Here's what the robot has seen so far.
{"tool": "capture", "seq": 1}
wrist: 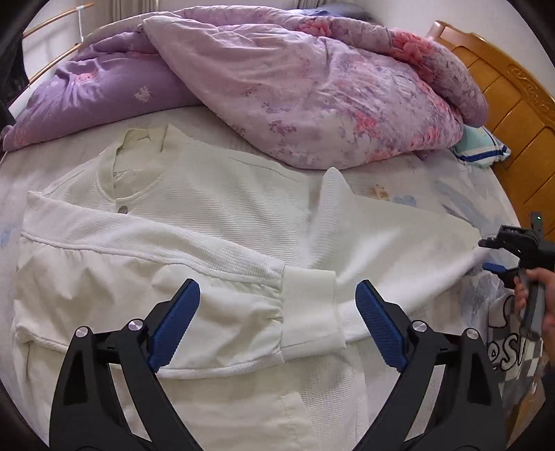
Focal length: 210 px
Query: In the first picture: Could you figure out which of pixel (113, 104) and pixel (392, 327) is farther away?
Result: pixel (113, 104)
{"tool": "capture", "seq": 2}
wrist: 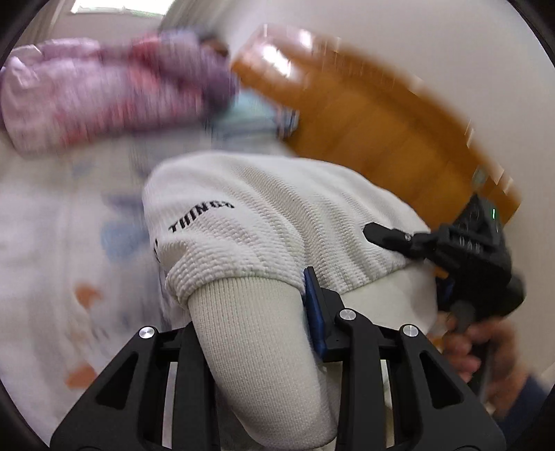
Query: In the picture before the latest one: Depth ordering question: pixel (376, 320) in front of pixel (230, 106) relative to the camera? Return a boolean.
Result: true
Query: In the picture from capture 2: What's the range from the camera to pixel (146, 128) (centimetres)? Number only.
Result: 43.8
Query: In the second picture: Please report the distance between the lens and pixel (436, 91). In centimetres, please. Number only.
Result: 50.4
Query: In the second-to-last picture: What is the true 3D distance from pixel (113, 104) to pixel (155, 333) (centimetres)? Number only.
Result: 37.0
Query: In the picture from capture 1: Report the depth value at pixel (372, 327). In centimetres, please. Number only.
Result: 8.6
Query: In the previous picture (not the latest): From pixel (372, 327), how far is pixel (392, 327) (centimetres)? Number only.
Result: 1.9
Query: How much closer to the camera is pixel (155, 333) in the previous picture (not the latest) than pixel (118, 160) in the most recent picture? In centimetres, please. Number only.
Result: 25.0
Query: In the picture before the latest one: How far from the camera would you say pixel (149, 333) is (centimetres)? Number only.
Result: 6.2
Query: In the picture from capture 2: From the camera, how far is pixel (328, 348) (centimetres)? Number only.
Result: 6.6
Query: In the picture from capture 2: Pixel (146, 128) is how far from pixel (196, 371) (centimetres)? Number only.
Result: 57.9
